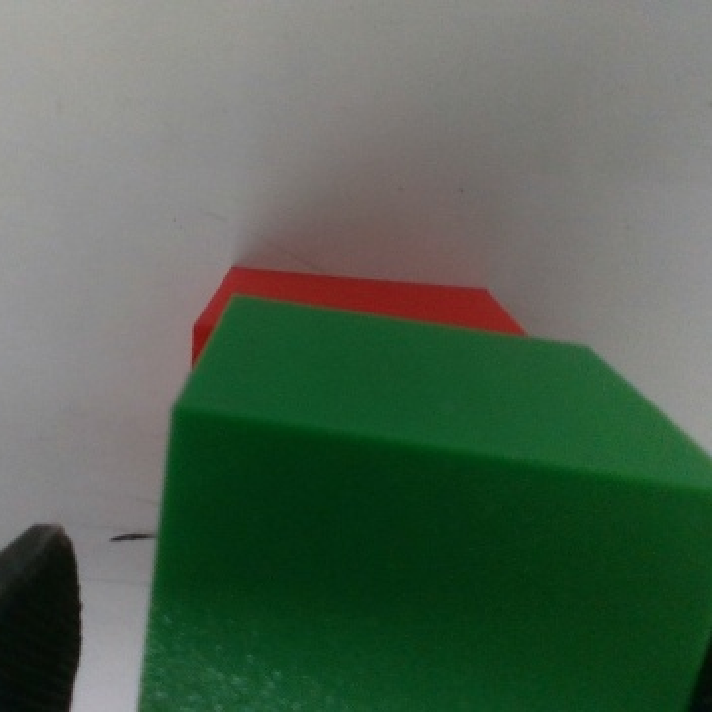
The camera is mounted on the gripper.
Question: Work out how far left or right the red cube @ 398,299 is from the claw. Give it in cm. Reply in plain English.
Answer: Laterally, the red cube @ 398,299 lies away from the gripper tips by 1.5 centimeters to the right.

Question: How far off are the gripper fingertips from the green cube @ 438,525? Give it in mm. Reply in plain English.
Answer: From the fingertips, the distance to the green cube @ 438,525 comes to 51 millimeters.

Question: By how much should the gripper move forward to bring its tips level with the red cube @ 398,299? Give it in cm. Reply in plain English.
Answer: The fingertips would draw level with the red cube @ 398,299 after a forward move of 5.0 centimeters.

